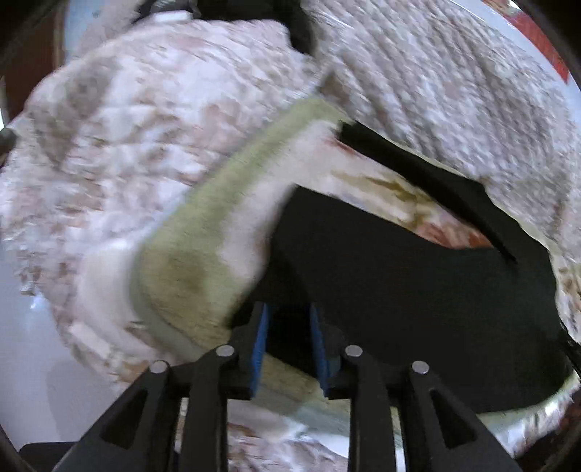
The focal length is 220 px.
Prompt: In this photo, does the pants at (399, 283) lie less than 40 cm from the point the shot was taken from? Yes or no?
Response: Yes

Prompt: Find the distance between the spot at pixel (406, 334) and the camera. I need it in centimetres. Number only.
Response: 13.4

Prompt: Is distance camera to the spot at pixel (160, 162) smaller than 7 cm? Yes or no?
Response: No

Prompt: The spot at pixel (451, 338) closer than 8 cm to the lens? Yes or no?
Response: No

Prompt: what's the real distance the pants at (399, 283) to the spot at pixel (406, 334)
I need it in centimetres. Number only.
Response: 4.1

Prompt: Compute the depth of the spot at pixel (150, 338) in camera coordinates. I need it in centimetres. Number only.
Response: 11.2

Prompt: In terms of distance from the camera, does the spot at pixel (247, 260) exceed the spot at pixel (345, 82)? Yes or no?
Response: No

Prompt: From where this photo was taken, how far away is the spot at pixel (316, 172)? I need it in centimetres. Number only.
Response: 22.5

